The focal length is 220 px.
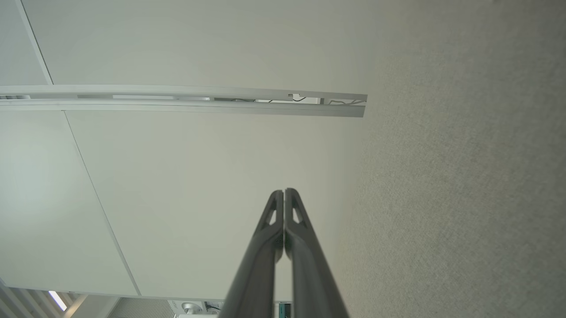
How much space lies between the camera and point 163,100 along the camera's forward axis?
2.207 ft

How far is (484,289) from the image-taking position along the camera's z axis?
0.140 metres

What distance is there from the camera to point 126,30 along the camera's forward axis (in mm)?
591

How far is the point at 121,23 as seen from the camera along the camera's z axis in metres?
0.582

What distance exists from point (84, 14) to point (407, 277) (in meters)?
0.946

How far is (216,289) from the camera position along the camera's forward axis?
1.033 meters

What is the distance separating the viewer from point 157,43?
608 mm

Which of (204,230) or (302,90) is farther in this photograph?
(204,230)

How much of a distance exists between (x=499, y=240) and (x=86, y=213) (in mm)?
1150

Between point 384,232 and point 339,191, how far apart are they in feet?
1.730

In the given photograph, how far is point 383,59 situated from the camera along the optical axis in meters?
0.325

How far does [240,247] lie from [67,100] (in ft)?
2.549

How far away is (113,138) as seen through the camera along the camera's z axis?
72.2cm

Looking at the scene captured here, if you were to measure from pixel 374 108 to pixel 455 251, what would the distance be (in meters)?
0.255

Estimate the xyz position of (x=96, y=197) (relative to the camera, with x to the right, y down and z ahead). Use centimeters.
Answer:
(-70.3, 7.7, 80.6)

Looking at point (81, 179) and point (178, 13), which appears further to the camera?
point (81, 179)

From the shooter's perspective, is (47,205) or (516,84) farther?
(47,205)

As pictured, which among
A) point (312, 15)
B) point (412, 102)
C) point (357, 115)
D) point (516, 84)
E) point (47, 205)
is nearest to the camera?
point (516, 84)

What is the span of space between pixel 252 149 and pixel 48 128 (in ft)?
2.238

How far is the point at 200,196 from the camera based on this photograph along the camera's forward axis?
82.1 centimetres

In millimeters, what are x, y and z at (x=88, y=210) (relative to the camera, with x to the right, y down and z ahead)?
(-754, 130, 826)

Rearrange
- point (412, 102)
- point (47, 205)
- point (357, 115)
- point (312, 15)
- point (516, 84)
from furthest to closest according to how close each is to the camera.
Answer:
point (47, 205), point (357, 115), point (312, 15), point (412, 102), point (516, 84)

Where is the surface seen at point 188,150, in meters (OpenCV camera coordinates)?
(-0.323, -0.090, 0.744)
